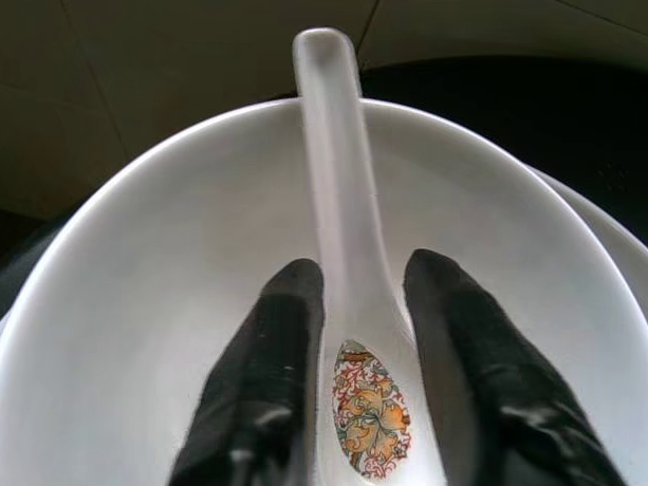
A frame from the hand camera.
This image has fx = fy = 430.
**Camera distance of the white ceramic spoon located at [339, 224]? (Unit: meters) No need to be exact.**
around 0.13 meters

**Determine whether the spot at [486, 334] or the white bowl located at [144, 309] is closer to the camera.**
the spot at [486, 334]

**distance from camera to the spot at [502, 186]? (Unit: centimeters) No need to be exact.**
around 12 centimeters

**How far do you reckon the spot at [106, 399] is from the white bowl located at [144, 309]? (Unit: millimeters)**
around 25 millimeters

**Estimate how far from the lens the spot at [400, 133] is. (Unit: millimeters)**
around 119 millimeters

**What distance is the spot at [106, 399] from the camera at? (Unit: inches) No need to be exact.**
around 4 inches

